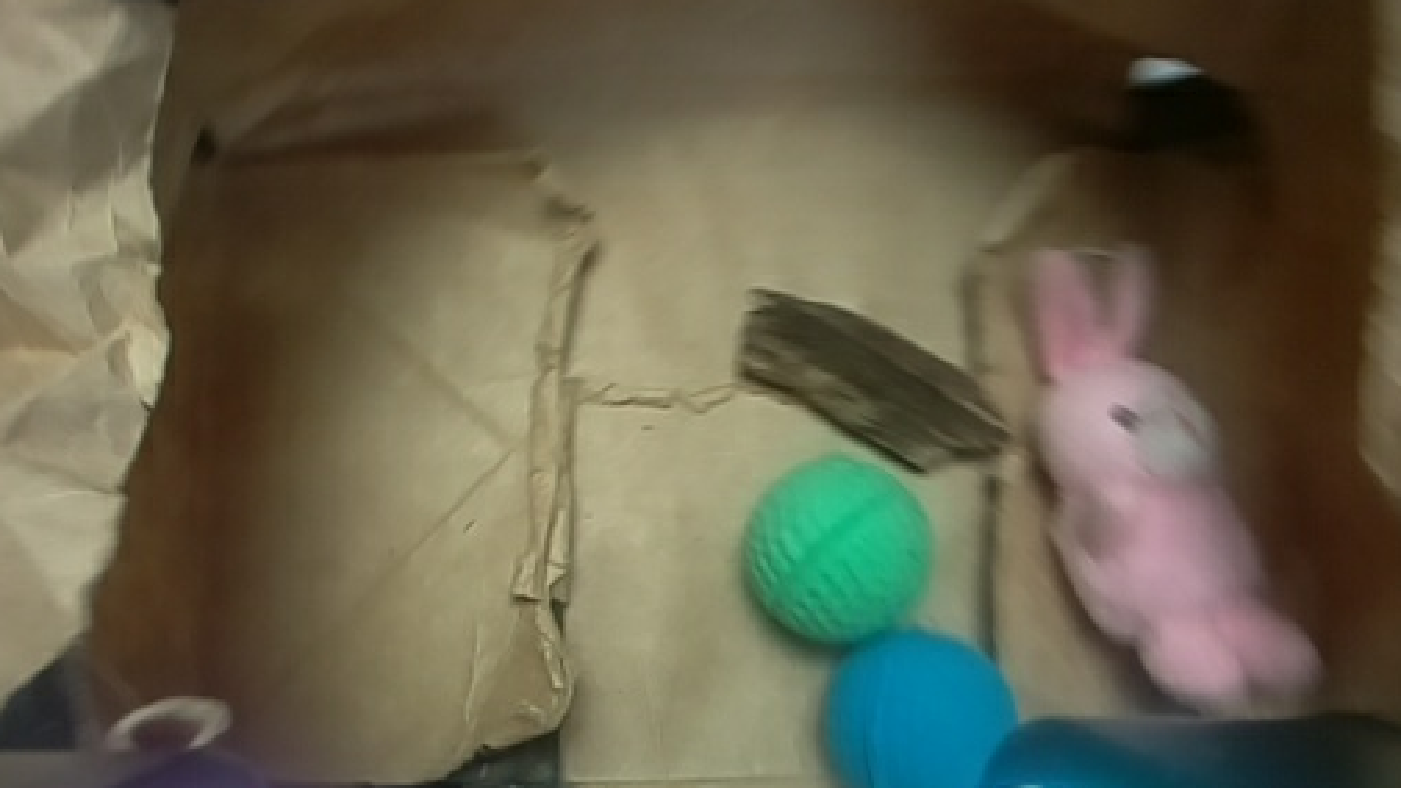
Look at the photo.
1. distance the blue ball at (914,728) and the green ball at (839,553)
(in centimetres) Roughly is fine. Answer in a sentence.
The distance is about 4 centimetres.
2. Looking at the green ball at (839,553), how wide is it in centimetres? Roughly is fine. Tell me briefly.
About 4 centimetres, judging by the image.
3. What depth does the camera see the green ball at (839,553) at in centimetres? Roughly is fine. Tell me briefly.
19 centimetres.
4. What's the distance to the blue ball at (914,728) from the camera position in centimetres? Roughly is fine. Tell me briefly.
18 centimetres from the camera.
